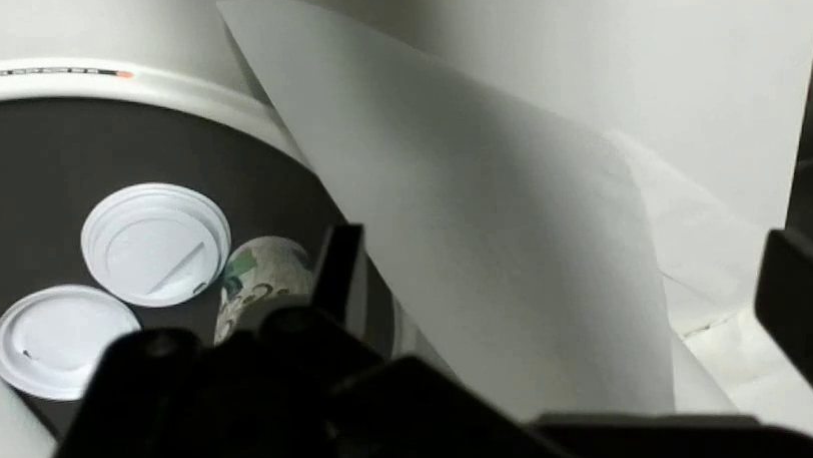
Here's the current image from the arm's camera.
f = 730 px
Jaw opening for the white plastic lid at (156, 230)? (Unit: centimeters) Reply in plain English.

To grasp the white plastic lid at (156, 230), the gripper must open about 9.0 cm.

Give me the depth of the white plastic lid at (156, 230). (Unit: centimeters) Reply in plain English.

The camera sees the white plastic lid at (156, 230) at a depth of 46.5 cm.

